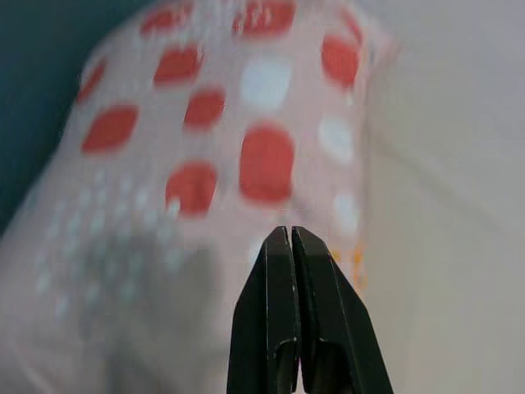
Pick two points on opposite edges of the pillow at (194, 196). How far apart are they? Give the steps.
Real size ≈ 30.5 cm
Edges: (34, 196), (363, 196)
Size in the image = 363 - 34 = 329 px
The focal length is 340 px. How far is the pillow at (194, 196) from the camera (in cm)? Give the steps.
Distance from the camera = focal length · real size / size in the image = 340 · 30.5 / 329 = 31.5 cm
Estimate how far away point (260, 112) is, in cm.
29.6
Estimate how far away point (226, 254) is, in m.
0.246
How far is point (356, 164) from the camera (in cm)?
32.5
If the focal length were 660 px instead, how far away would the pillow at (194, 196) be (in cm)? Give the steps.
Distance from the camera = focal length · real size / size in the image = 660 · 30.5 / 329 = 61.2 cm
